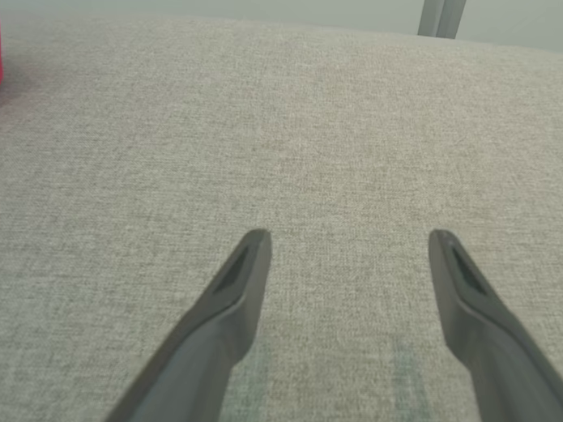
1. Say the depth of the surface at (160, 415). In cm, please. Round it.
approximately 6 cm
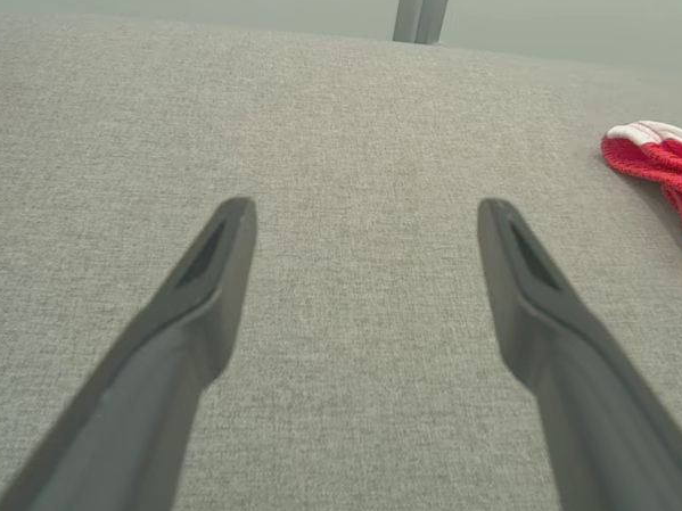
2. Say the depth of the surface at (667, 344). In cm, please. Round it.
approximately 22 cm
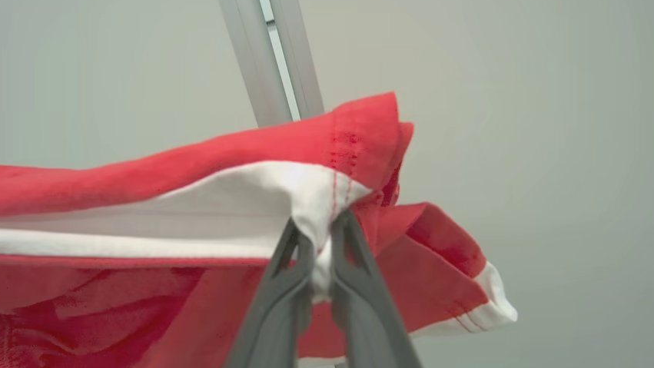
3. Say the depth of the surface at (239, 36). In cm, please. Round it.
approximately 34 cm
